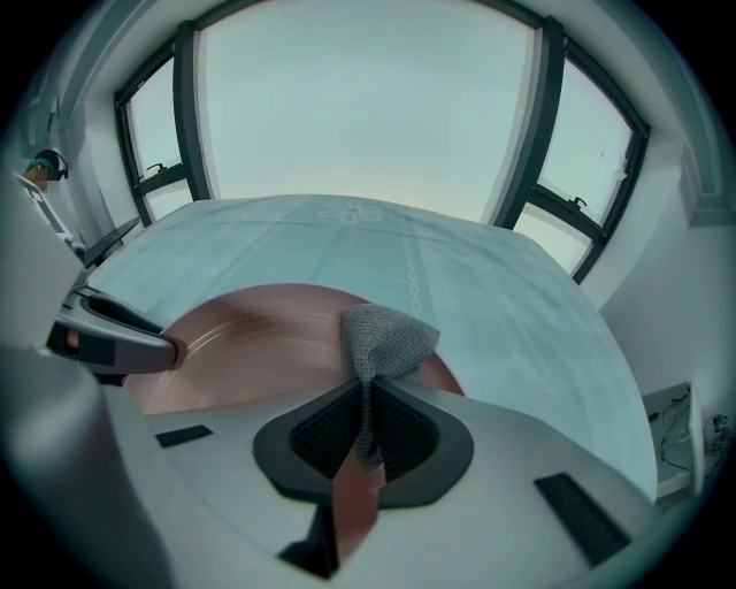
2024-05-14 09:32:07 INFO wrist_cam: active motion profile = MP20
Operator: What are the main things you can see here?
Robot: table with a cover, pink round dish, grey cloth, windows, gripper
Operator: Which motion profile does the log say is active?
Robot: MP20
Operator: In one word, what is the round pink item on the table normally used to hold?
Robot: food
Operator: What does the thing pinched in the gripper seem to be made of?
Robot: knitted or woven fabric
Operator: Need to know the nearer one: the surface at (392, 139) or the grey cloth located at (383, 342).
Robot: the grey cloth located at (383, 342)
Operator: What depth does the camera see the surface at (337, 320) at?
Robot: 5.6 inches
